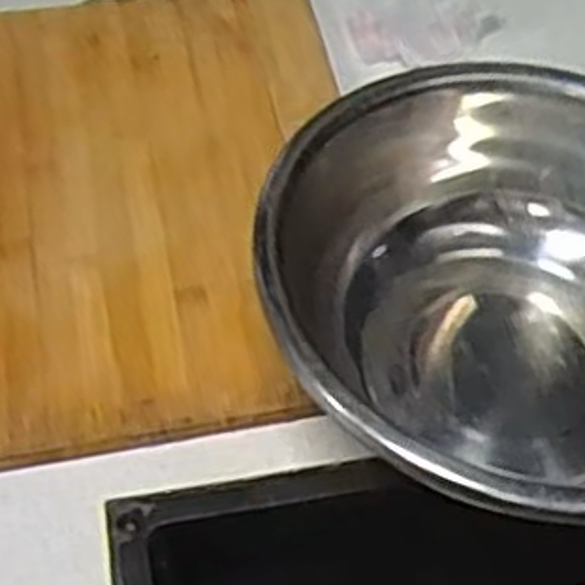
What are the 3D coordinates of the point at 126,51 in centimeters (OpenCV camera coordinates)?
(-13.2, -19.3, 97.1)

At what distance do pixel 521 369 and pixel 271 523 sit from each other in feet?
0.63

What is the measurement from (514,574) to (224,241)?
318 millimetres

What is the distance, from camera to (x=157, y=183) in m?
0.88

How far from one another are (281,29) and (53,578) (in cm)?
48.7

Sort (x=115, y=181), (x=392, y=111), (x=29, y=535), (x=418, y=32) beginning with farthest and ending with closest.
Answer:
(x=418, y=32)
(x=115, y=181)
(x=392, y=111)
(x=29, y=535)

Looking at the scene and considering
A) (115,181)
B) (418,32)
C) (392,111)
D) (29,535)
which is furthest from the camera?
(418,32)

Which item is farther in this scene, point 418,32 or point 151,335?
point 418,32

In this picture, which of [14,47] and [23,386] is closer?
[23,386]

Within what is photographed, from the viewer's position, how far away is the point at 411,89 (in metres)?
0.78

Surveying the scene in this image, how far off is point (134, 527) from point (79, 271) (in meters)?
0.20

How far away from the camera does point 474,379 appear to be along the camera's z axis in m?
0.76

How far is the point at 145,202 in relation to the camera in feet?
2.84

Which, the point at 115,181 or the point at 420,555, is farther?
the point at 115,181

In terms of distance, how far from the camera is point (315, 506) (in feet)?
2.40

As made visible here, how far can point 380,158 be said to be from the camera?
74.5 centimetres

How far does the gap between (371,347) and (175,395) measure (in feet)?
0.47

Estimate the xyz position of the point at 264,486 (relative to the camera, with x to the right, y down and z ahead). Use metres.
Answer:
(-0.018, 0.121, 0.727)

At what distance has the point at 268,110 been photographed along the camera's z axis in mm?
912

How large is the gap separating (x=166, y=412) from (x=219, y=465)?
47 millimetres

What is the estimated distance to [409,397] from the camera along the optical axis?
75.7cm

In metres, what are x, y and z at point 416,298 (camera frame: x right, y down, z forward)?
(0.087, 0.004, 0.816)

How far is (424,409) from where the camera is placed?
2.480 feet
